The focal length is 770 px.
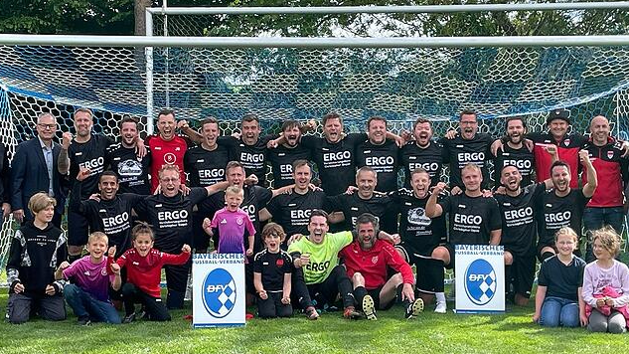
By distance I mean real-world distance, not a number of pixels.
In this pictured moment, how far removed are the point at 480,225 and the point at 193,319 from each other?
9.21 ft

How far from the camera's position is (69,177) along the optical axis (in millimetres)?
7587

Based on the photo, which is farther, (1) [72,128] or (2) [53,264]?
(1) [72,128]

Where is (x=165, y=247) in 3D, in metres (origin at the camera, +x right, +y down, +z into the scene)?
(-1.37, 0.64, 7.07)

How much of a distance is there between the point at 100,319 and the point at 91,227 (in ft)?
3.50

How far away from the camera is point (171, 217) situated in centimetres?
708

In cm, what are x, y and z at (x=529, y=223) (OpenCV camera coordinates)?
(204, 44, 737)

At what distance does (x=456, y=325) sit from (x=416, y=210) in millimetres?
1508

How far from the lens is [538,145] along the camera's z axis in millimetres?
7902

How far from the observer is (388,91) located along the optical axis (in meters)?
8.94

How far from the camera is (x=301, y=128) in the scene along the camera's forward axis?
813 cm

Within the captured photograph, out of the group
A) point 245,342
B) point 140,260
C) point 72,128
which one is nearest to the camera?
point 245,342

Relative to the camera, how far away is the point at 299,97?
30.3 feet

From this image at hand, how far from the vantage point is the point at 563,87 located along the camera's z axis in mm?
8746

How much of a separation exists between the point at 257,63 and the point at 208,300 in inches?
117

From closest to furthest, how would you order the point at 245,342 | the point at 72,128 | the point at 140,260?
1. the point at 245,342
2. the point at 140,260
3. the point at 72,128

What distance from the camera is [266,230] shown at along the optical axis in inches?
270

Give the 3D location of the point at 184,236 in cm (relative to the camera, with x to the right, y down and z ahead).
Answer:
(-121, 55, 713)

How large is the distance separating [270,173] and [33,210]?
3.03 meters

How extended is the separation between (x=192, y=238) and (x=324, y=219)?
133cm

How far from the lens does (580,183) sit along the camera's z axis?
776 centimetres

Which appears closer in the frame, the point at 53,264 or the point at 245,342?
the point at 245,342

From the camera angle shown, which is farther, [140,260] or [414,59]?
[414,59]
